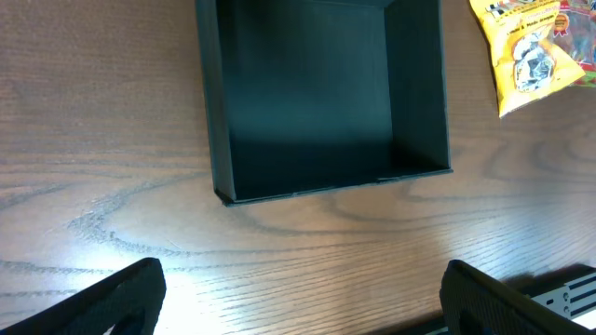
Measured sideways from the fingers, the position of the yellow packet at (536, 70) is 29.2 centimeters right.
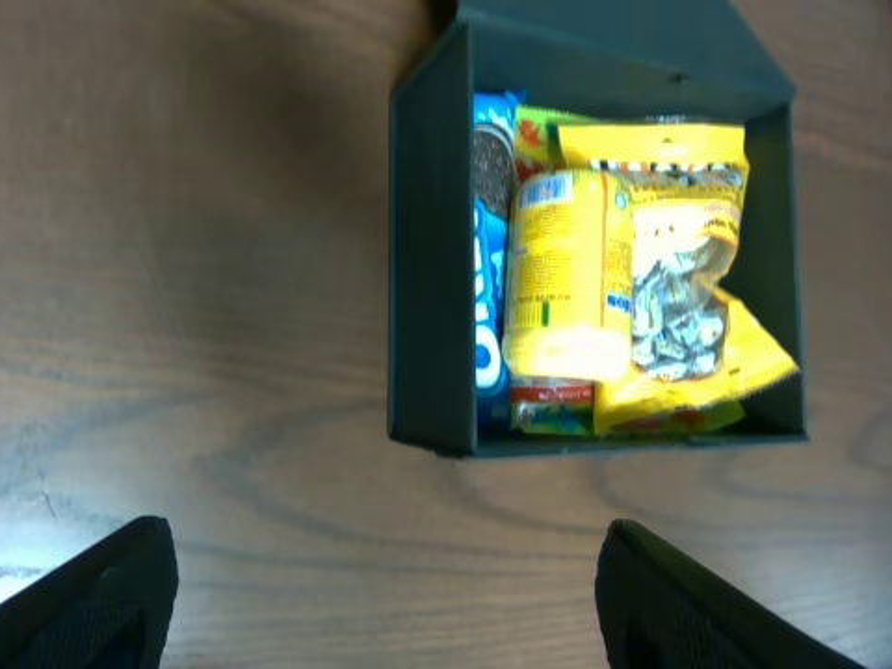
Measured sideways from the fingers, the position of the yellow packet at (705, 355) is 16.4 centimeters right.
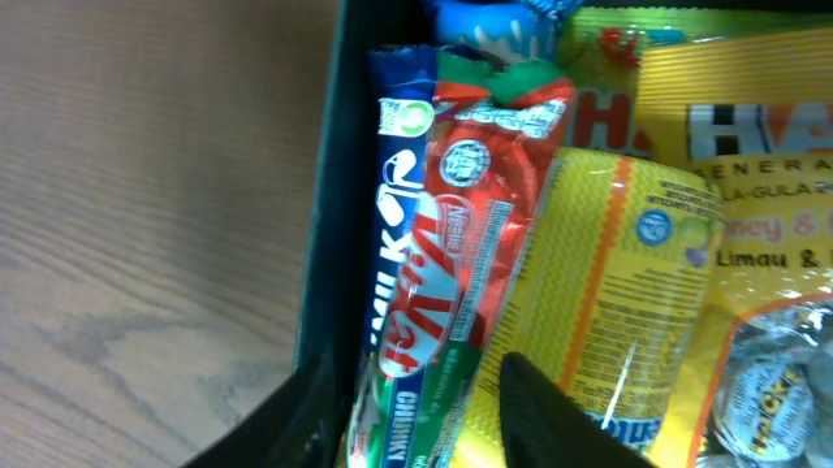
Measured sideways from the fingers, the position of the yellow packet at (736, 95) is 8.8 centimeters right.
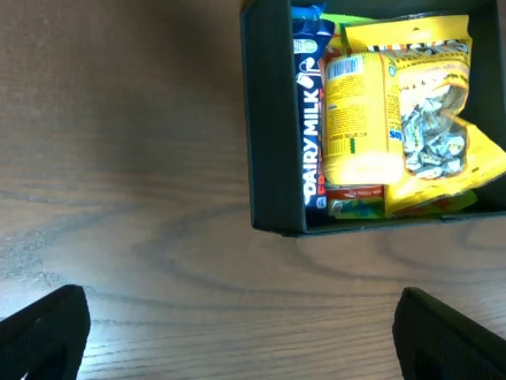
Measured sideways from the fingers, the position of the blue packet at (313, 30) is 5.3 centimeters right.
